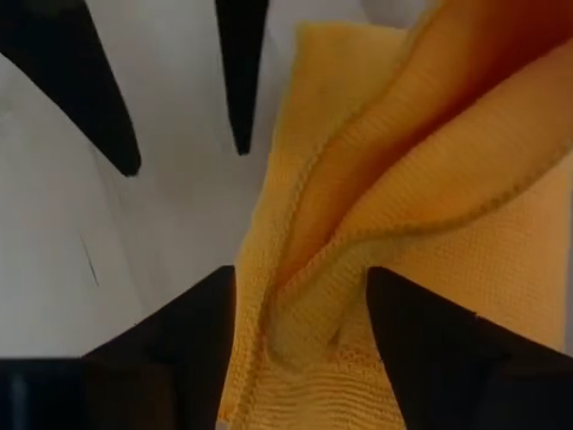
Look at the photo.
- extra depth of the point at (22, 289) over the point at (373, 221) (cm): 3
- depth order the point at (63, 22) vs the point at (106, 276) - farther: point at (106, 276)
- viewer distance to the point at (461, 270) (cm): 12
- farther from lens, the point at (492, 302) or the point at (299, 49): point at (299, 49)
